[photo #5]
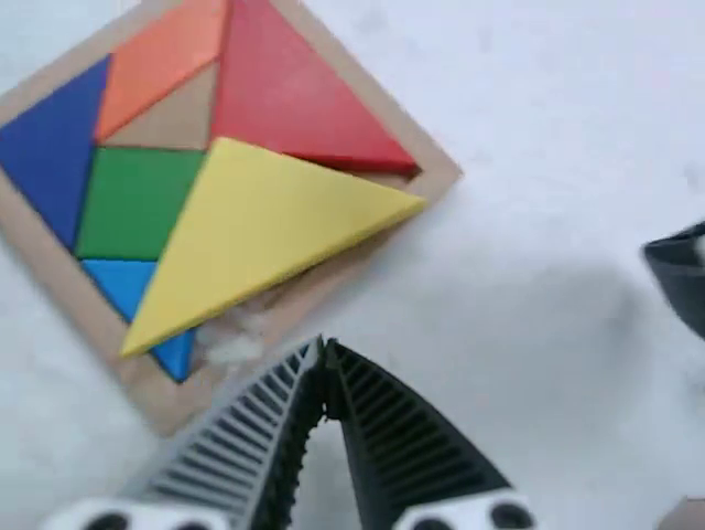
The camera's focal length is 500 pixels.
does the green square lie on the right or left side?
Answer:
Left
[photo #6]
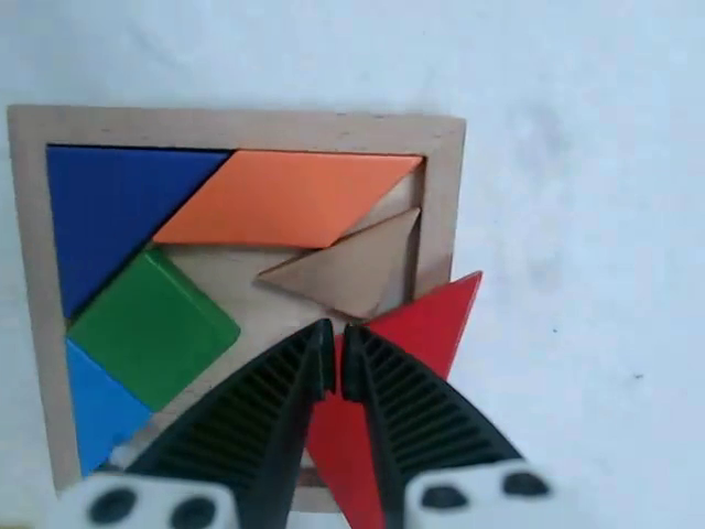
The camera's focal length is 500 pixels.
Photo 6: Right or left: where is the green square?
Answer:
Left
